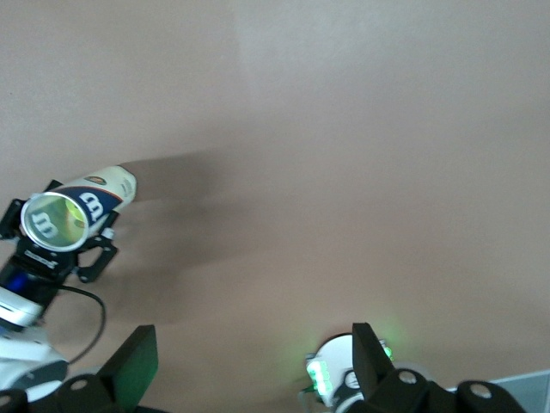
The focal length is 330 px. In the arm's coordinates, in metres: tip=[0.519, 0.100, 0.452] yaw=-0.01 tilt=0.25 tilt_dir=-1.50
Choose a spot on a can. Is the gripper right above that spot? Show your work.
Can: pixel (62, 217)
Spot straight below the gripper: (262, 148)
Error right in the image: about -0.251 m
Error up in the image: about -0.044 m
Image right, in the arm's axes = (cos(yaw), sin(yaw)) = (cos(-0.01), sin(-0.01)) = (1.000, -0.010)
Image up, in the arm's axes = (-sin(yaw), cos(yaw)) = (0.010, 1.000)
Move = error right * image right + error up * image up = -0.251 * (1.000, -0.010) + (-0.044) * (0.010, 1.000) = (-0.251, -0.041) m
New position = tip + move = (0.519, 0.100) + (-0.251, -0.041) = (0.268, 0.059) m
Distance to move = sqrt((-0.251)^2 + (-0.041)^2) = 0.254 m
Lined up (within 0.02 m)? 0.254 >= 0.02, so no
